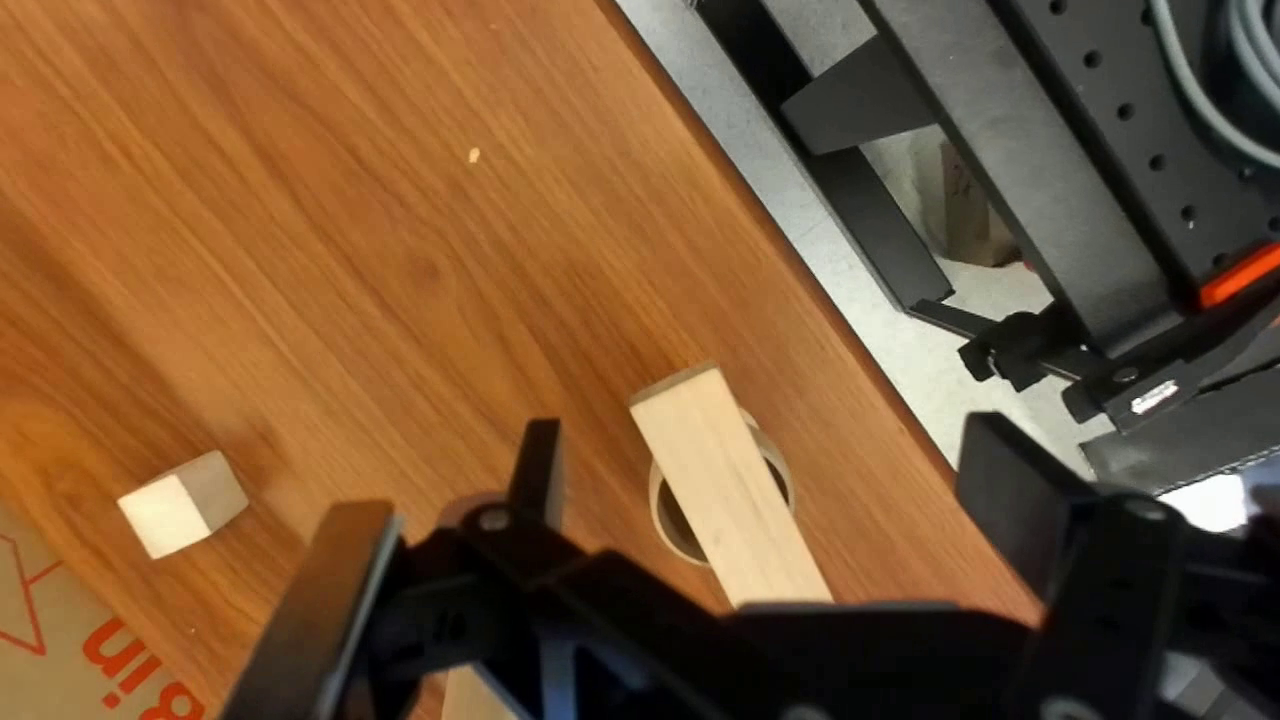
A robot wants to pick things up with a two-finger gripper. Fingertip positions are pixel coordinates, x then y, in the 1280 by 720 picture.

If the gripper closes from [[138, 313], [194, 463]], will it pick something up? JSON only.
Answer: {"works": false, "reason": "finger_hits_object"}

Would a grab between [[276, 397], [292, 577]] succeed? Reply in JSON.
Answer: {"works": false, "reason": "slips"}

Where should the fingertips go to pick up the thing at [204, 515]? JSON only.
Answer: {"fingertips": [[202, 396], [226, 576]]}

